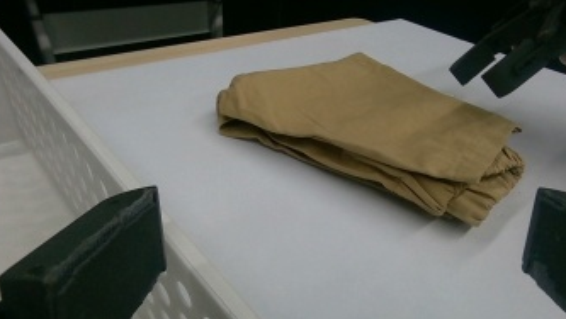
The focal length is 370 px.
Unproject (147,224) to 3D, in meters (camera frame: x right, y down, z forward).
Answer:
(-0.029, 0.014, 0.082)

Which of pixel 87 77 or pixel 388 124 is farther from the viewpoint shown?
pixel 87 77

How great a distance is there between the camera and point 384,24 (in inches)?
24.71

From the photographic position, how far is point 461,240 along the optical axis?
0.769 ft

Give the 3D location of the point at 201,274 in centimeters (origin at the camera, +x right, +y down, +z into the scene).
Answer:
(-2.3, 3.3, 10.5)

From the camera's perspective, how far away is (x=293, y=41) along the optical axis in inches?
20.56

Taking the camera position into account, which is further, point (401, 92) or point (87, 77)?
point (87, 77)

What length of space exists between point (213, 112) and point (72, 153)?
0.178 meters

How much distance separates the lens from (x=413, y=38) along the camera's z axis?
58.4 centimetres

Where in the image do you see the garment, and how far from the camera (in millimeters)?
(376, 131), 288 millimeters

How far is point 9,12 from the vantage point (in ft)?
4.815

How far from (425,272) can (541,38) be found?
0.189 metres

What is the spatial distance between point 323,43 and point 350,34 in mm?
65

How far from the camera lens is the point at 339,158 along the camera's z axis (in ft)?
0.897

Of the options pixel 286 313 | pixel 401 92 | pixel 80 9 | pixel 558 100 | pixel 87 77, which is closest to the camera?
pixel 286 313

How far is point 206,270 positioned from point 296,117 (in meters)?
0.211

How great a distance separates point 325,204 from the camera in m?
0.257

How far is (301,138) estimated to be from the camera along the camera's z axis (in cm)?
29.6
